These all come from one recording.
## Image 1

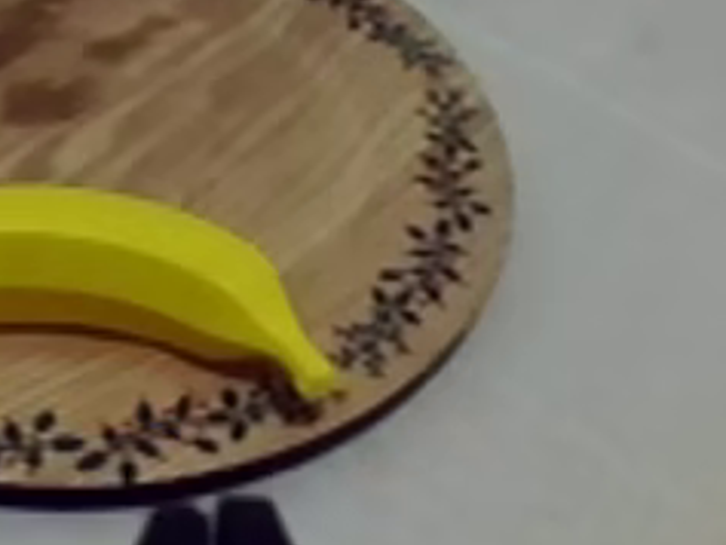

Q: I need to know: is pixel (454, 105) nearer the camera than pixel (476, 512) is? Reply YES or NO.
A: NO
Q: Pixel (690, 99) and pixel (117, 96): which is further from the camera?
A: pixel (690, 99)
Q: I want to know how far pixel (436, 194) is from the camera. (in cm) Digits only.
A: 39.3
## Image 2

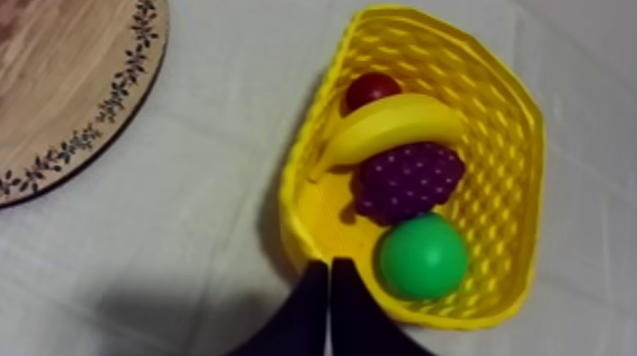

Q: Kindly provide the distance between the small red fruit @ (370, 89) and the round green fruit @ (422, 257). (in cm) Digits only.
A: 13.8
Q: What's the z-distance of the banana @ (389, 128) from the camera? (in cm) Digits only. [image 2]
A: 31.2
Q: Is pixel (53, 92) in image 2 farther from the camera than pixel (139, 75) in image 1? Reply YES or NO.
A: NO
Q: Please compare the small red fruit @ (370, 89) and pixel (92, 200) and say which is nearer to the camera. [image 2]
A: pixel (92, 200)
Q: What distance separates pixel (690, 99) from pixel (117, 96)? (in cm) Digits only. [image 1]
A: 24.0
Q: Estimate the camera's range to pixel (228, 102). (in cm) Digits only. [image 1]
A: 41.7
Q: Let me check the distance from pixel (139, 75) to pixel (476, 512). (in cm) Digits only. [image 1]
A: 20.1
